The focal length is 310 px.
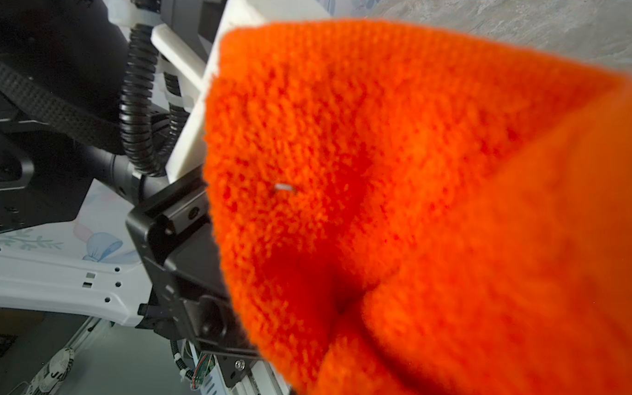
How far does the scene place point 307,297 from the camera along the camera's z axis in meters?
0.065

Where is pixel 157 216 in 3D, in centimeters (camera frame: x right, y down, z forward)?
(-6.3, 0.7, 13.1)

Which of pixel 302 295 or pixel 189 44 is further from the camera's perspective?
pixel 189 44

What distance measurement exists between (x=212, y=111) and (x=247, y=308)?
0.036m

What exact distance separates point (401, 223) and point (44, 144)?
0.210 metres

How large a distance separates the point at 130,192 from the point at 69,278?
282 mm

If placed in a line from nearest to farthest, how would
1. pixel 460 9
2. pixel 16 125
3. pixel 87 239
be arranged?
pixel 16 125 < pixel 460 9 < pixel 87 239

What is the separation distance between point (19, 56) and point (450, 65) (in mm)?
159

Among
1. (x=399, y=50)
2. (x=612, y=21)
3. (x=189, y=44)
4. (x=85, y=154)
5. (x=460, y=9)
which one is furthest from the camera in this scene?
(x=460, y=9)

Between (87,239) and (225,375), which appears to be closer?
(225,375)

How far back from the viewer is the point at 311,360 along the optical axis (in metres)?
0.065

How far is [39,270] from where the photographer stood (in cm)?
36.9

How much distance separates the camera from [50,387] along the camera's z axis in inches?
27.83

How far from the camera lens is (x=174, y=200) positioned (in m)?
0.138

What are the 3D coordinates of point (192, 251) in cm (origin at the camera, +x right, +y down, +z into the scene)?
(-4.5, 1.8, 12.0)

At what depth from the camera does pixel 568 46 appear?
390 millimetres

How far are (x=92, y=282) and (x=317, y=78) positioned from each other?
1.466 feet

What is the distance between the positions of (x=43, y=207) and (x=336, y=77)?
215 millimetres

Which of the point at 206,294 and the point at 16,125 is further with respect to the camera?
the point at 16,125

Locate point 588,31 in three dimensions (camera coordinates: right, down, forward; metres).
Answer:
(0.370, -0.209, 0.381)

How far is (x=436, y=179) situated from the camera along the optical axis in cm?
5.2

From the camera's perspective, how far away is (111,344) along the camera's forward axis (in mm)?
692

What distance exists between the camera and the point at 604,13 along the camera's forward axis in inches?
14.88
